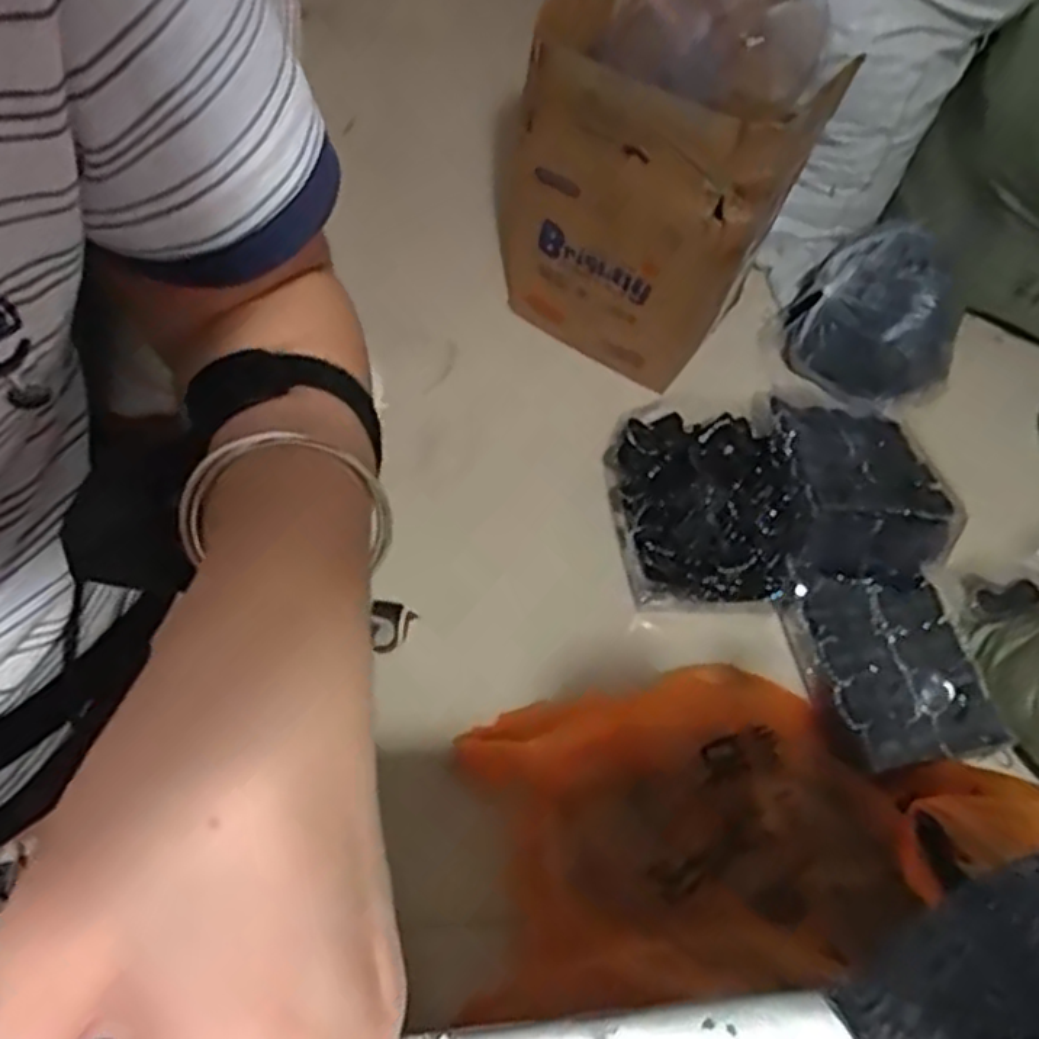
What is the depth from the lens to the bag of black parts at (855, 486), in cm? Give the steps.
Edge pixels: (794, 520), (964, 519)
True size across the line of sight ≈ 22.2 cm
Apparent size = √((964 − 794)² + (520 − 519)²) = 170 px
Focal length ≈ 890 px
Distance from the camera = focal length × true size ÷ apparent size = 890 × 22.2 ÷ 170 = 116.2 cm
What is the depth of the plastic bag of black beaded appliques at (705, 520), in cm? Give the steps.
Edge pixels: (609, 507), (806, 507)
True size across the line of sight ≈ 25.7 cm
Apparent size = 806 − 609 = 197 px
Distance from the camera = focal length × true size ÷ apparent size = 890 × 25.7 ÷ 197 = 116.1 cm
